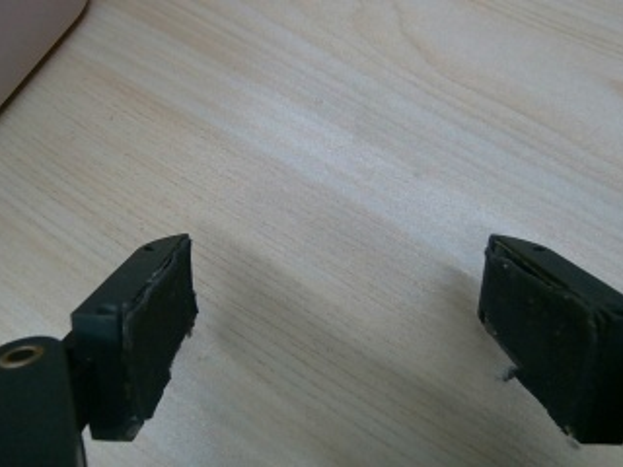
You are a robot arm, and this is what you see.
distance from camera to the worktop located at (431, 117)	12 cm.
pixel (602, 277) z distance from camera	11 cm.
nearer to lens (pixel (534, 446) / pixel (530, 360))	Pixel (530, 360).
pixel (78, 374) depth (from camera)	6 cm.
depth reading for pixel (104, 181)	13 cm.
depth at pixel (372, 224)	12 cm.
Euclidean pixel (602, 277)–the worktop located at (431, 117)	6 cm.
spatial distance pixel (78, 374) to pixel (530, 360)	8 cm.
